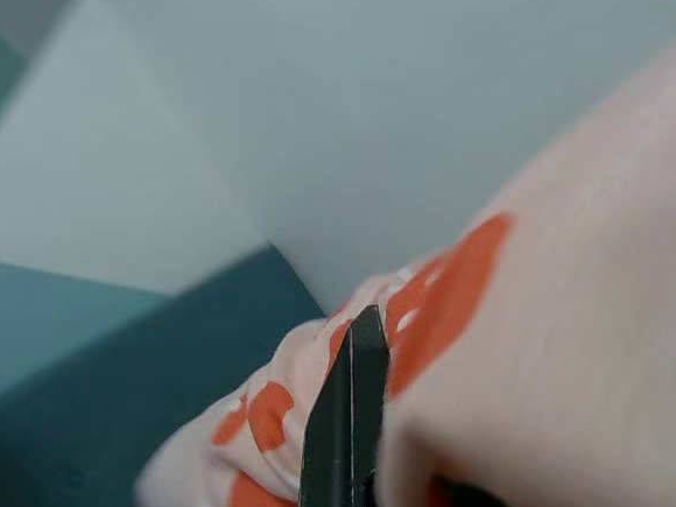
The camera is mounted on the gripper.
Prompt: Is it the surface at (119,372) or the surface at (364,494) that's farther from the camera?
[A] the surface at (119,372) [B] the surface at (364,494)
Response: [A] the surface at (119,372)

Prompt: From the surface at (662,298), how far is the surface at (621,448)?
[A] 42 mm [B] 23 mm [C] 78 mm
Response: [B] 23 mm

Prompt: Which has the larger depth value, the surface at (621,448) or the surface at (282,439)?
[A] the surface at (282,439) [B] the surface at (621,448)
Response: [A] the surface at (282,439)

Prompt: distance the surface at (282,439) and the surface at (558,415)
[A] 71 mm [B] 267 mm [C] 517 mm [D] 138 mm
Response: [A] 71 mm

Prompt: please estimate depth for the surface at (541,349)
[A] 65 mm [B] 23 mm [C] 38 mm [D] 13 mm
Response: [A] 65 mm

